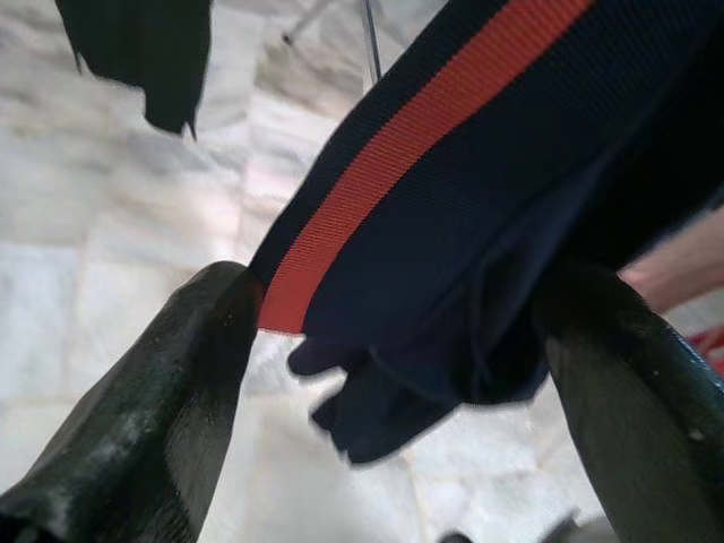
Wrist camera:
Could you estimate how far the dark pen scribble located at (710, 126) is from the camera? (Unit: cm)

not visible

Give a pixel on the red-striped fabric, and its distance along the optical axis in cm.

(453, 170), 7.9 cm

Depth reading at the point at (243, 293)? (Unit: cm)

approx. 8.4 cm

